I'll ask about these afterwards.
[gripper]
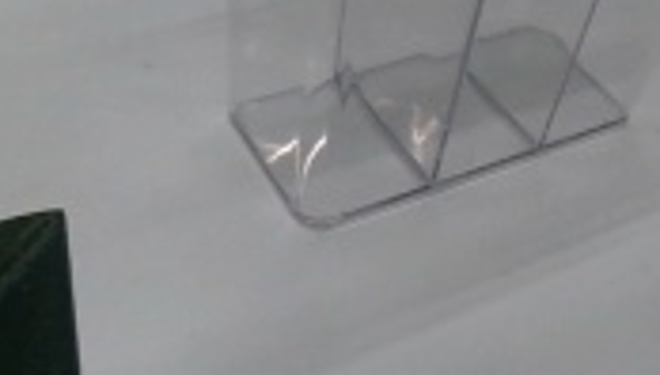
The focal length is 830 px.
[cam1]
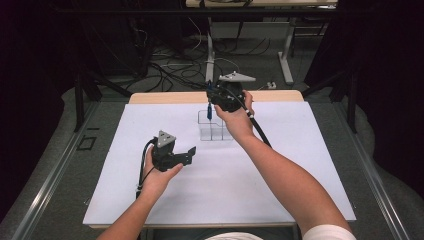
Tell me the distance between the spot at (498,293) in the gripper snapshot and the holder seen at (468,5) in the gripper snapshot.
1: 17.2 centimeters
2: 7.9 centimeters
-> 2
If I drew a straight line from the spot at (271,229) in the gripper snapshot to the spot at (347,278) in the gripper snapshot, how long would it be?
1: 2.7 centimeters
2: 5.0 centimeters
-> 1
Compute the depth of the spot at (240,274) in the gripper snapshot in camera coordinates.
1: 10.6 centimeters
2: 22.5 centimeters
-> 2
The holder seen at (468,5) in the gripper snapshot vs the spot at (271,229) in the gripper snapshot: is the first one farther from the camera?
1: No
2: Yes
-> 1
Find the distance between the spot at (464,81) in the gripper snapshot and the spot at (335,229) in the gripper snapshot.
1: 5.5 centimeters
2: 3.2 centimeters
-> 1
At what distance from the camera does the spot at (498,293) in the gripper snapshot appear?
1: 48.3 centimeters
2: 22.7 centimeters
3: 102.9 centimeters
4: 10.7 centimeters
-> 2
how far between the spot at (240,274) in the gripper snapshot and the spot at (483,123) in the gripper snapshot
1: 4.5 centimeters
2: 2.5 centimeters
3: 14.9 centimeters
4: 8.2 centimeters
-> 4
